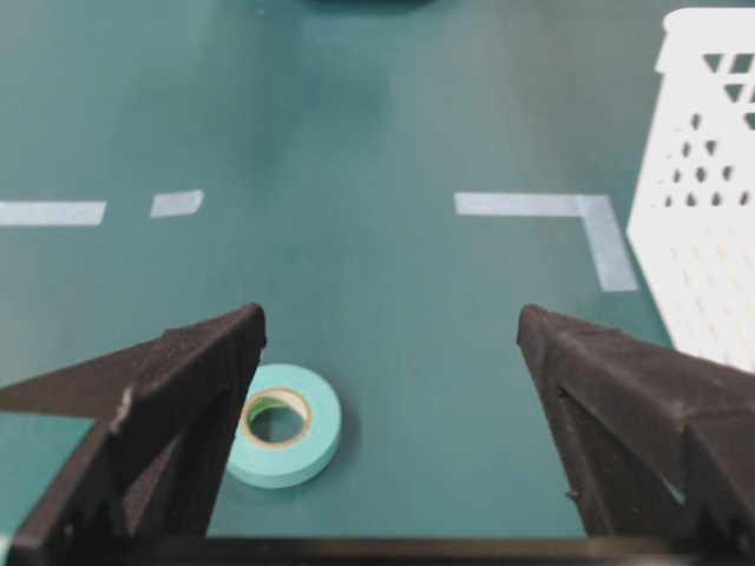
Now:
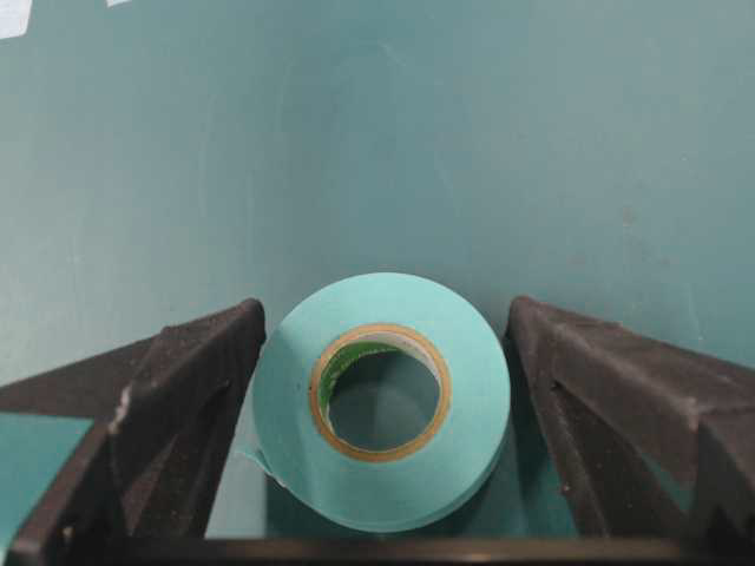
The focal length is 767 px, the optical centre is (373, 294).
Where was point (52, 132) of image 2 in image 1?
[112, 281]
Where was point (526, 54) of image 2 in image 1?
[373, 279]
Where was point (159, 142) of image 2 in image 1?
[173, 294]
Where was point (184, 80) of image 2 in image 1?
[191, 266]
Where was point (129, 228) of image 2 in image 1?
[150, 334]
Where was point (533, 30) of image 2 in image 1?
[378, 268]
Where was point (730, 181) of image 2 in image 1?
[461, 348]
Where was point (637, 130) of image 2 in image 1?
[421, 320]
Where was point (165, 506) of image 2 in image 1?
on the gripper
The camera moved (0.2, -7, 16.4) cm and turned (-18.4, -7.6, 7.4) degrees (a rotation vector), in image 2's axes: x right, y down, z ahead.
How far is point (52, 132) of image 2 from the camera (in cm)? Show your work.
In image 1: (112, 281)
Lens distortion: small
Corrected for the turn = (112, 281) rotated by (18.4, 7.6, -7.4) degrees = (196, 59)
Disparity in x = 196 - 52 = 144 px
Pixels from centre = 196 - 373 = -177 px
Depth = (focal length * move right - pixels from centre * move ahead) / disparity = (767 * 0.2 - (-177) * 16.4) / 144 = (153.4 - (-2902.8)) / 144 = 3056.2 / 144 = 21.2 cm
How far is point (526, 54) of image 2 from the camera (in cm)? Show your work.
In image 1: (373, 279)
Lens distortion: small
Corrected for the turn = (373, 279) rotated by (18.4, 7.6, -7.4) degrees = (460, 14)
Disparity in x = 460 - 526 = -66 px
Pixels from centre = 460 - 373 = 87 px
Depth = (focal length * move right - pixels from centre * move ahead) / disparity = (767 * 0.2 - 87 * 16.4) / (-66) = (153.4 - 1426.8) / (-66) = -1273.4 / (-66) = 19.3 cm
